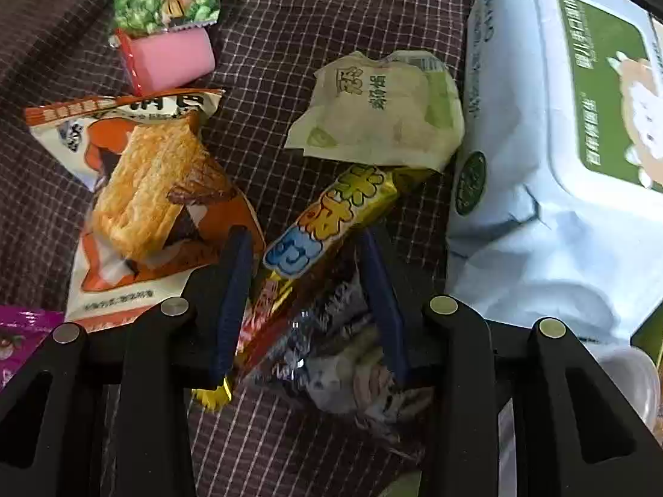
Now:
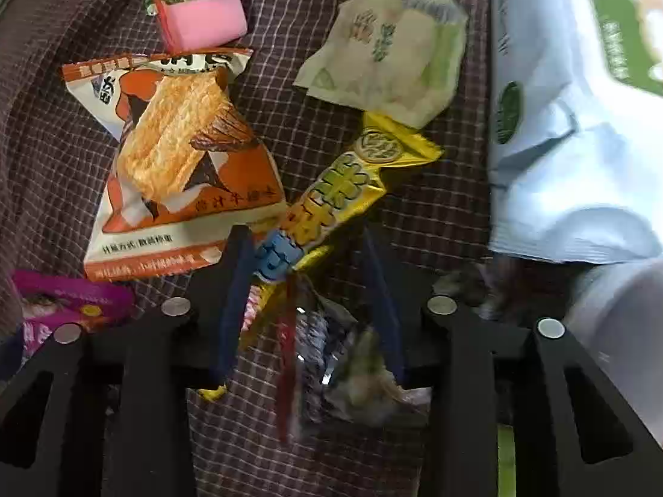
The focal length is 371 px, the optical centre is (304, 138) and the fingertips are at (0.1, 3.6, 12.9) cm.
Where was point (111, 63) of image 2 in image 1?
[77, 106]
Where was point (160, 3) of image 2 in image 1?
[123, 35]
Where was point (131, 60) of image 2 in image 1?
[98, 103]
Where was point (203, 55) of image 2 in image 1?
[173, 98]
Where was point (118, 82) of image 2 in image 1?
[86, 130]
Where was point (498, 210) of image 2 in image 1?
[454, 276]
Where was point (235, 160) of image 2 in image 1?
[214, 213]
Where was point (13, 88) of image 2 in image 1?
out of view
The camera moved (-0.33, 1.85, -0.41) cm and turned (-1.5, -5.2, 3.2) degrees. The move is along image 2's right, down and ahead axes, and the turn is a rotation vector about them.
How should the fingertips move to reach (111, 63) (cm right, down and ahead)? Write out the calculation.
Match in image 1: (77, 106)
Lens distortion: too large to triangulate
Depth by eye: about 13.9 cm
Right of the camera: about -8.1 cm
Down from the camera: about -3.2 cm
From the fingertips = (right, down, depth) - fingertips = (-8.1, -3.2, 13.9) - (0.1, 3.6, 12.9) = (-8.2, -6.8, 1.0) cm
Would the fingertips close on that exact spot? no
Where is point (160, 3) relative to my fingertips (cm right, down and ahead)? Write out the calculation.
Match in image 1: (123, 35)
Lens distortion: too large to triangulate
Depth by eye: about 16.0 cm
Right of the camera: about -6.9 cm
Down from the camera: about -6.5 cm
From the fingertips = (right, down, depth) - fingertips = (-6.9, -6.5, 16.0) - (0.1, 3.6, 12.9) = (-7.0, -10.1, 3.1) cm
Would the fingertips close on that exact spot? no
